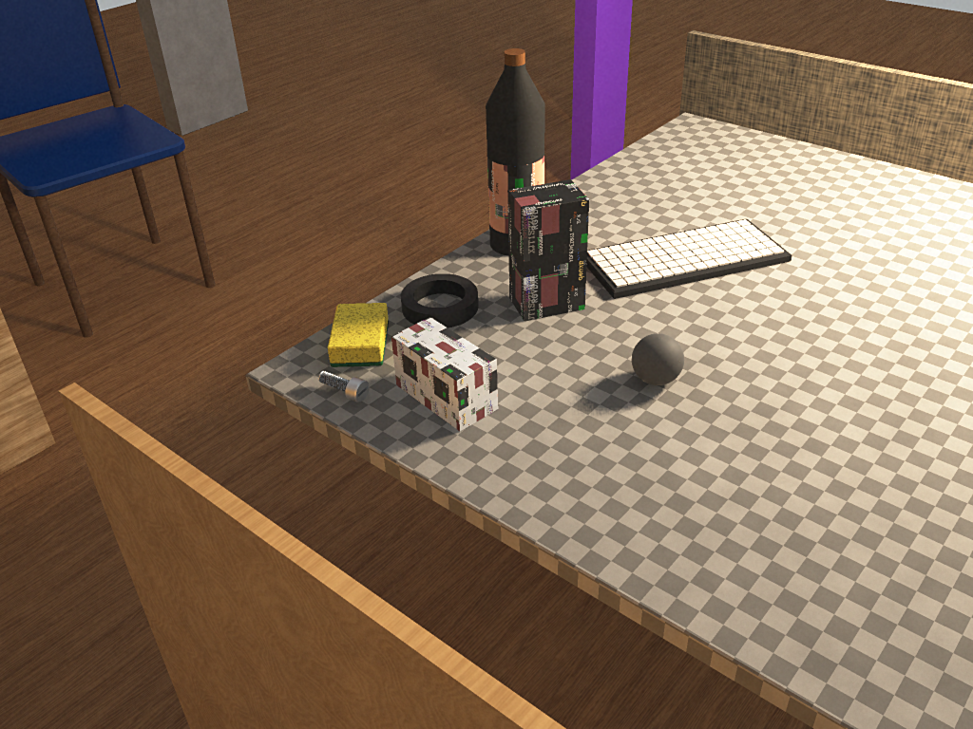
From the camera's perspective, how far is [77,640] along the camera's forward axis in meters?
1.747

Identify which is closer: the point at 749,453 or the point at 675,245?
the point at 749,453

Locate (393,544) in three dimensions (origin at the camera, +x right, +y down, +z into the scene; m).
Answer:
(-0.193, 0.376, 1.919)

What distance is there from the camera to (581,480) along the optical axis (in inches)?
41.37

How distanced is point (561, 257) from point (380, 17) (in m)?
4.173

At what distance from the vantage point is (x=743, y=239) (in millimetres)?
1454

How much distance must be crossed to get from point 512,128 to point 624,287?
0.932 ft

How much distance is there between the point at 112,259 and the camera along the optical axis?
2.930m

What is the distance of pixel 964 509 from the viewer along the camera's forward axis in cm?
99.7

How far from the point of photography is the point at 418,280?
1.370 metres

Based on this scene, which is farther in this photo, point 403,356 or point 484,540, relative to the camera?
point 484,540

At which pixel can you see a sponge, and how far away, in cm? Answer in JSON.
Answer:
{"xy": [358, 335], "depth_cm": 124.2}

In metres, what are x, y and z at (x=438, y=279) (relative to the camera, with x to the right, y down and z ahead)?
(-0.072, -0.127, 1.371)

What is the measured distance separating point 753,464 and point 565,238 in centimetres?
40.1

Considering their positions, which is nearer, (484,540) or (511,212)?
(511,212)

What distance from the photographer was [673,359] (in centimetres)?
114.7

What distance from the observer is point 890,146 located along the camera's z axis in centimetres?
168.8

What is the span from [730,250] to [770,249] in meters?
0.061
